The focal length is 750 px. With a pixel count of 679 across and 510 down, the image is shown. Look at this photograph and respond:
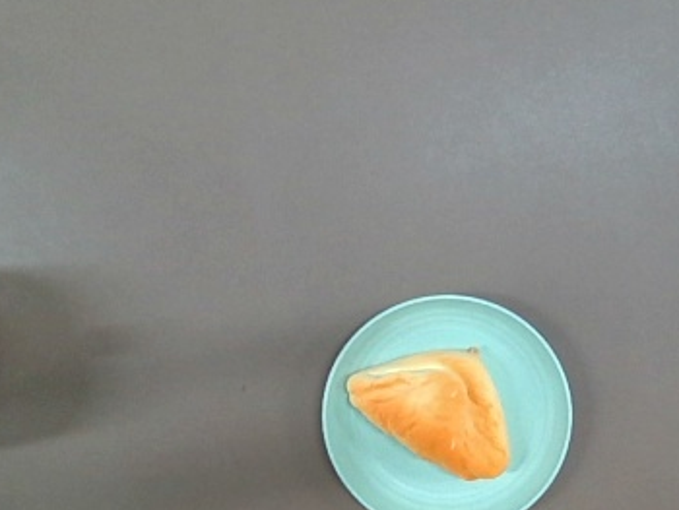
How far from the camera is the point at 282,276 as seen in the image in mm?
618

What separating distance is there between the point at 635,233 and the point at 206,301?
35.0 centimetres

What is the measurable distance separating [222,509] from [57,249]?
252 mm

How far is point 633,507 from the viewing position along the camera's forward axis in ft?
1.92

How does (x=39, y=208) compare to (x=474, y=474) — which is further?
(x=39, y=208)

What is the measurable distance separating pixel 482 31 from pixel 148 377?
1.267 feet

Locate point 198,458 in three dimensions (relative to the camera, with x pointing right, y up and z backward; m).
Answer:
(-0.117, -0.172, -0.638)

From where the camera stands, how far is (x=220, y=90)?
617 millimetres

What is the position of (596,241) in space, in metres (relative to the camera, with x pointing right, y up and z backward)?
(0.205, 0.011, -0.579)

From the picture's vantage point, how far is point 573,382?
1.925ft

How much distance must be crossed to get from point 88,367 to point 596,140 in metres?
0.45

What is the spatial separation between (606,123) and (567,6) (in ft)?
0.30

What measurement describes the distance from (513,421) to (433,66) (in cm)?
28.8

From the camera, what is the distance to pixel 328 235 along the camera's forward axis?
610 mm

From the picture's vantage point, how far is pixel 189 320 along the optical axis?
0.63 meters

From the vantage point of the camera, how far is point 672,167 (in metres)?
0.57

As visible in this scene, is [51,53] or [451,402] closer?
[451,402]

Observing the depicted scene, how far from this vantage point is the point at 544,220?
1.916 feet

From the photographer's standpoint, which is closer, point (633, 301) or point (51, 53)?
point (633, 301)

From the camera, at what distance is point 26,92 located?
2.101 feet

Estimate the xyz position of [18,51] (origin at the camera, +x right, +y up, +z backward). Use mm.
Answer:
(-245, 156, -639)
